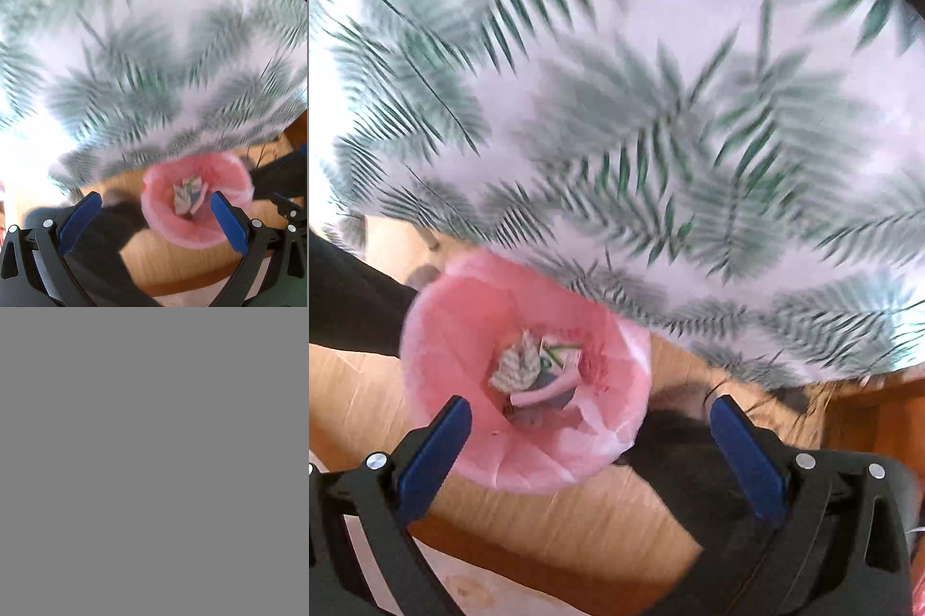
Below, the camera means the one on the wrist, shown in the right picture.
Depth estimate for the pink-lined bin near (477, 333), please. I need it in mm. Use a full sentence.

From the lens, the pink-lined bin near (477, 333) is about 483 mm away.

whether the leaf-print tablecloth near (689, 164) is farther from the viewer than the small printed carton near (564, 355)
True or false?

False.

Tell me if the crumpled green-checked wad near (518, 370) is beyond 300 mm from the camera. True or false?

True.

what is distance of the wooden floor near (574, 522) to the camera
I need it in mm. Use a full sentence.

The depth of the wooden floor near (574, 522) is 516 mm.

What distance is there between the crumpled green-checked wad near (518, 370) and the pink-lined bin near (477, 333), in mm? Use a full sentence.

The estimated distance from the pink-lined bin near (477, 333) to the crumpled green-checked wad near (518, 370) is 103 mm.

